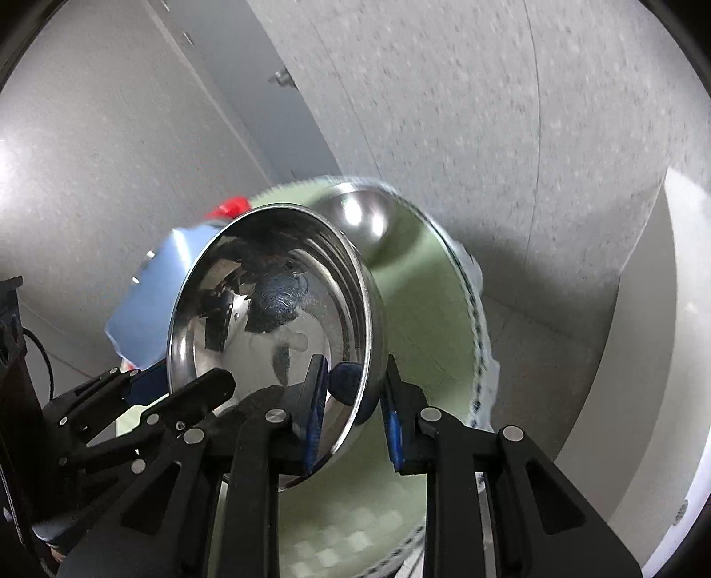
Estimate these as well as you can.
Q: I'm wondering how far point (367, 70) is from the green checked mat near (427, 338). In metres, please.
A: The distance is about 0.796 m.
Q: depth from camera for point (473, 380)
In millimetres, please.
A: Looks like 181 mm.
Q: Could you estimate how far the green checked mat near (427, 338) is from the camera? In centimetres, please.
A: The depth is 21.1 cm.
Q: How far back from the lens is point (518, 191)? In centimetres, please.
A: 63.6 cm, roughly.
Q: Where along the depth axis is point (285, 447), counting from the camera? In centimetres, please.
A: Maybe 6.8 cm.
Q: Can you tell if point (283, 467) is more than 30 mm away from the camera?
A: yes
